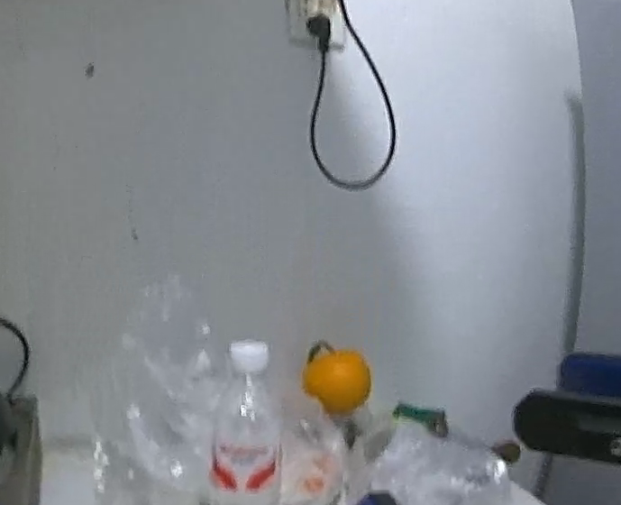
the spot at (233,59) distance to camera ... 77.2 cm.
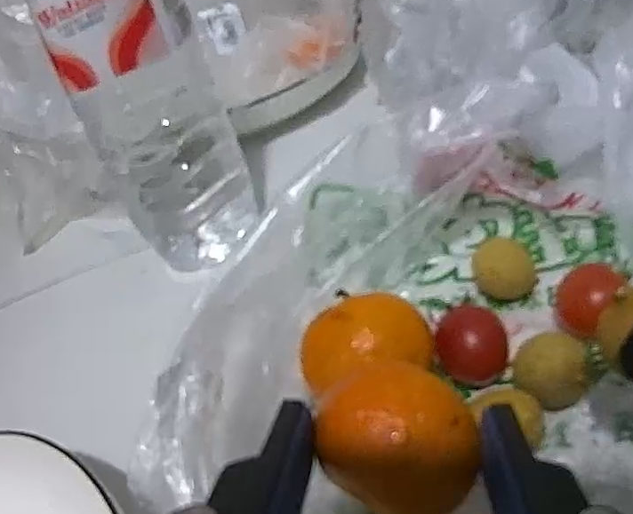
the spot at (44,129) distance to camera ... 27.8 cm.
